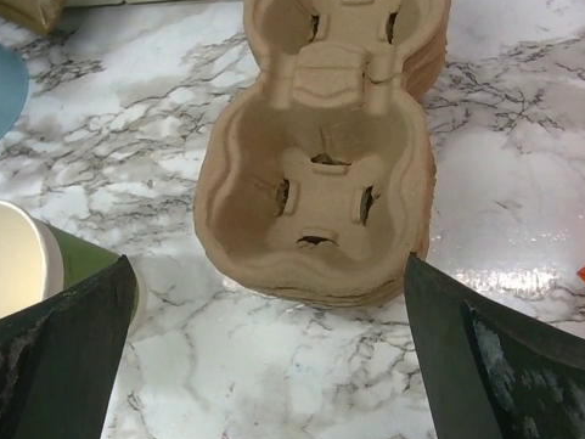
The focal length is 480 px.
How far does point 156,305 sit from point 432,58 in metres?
0.233

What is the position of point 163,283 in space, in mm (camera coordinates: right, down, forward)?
(-89, 45, 330)

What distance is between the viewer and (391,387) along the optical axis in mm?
274

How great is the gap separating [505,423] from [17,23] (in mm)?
426

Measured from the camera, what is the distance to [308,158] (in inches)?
10.38

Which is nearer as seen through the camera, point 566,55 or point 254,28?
point 254,28

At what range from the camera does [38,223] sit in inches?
9.32

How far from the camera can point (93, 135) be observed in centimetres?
37.8

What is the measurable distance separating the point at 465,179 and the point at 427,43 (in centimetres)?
9.7

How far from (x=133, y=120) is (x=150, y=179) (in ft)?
0.177

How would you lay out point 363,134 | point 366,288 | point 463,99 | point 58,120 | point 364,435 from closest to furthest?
point 366,288, point 363,134, point 364,435, point 463,99, point 58,120

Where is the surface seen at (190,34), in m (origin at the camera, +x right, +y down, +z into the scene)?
(-0.081, -0.147, 0.375)

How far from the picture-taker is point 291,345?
0.295m

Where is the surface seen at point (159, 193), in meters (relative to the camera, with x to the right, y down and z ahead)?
(-0.097, -0.019, 0.348)

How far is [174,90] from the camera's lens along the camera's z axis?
366mm

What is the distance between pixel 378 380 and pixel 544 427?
215 millimetres

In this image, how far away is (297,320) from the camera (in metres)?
0.298

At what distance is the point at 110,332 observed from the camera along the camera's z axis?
12.9 cm

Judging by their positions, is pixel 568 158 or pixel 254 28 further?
pixel 568 158

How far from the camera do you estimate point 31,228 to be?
9.77 inches

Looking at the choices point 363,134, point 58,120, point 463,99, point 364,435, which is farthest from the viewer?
point 58,120

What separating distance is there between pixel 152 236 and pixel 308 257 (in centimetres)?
16.9

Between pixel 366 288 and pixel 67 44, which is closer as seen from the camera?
pixel 366 288
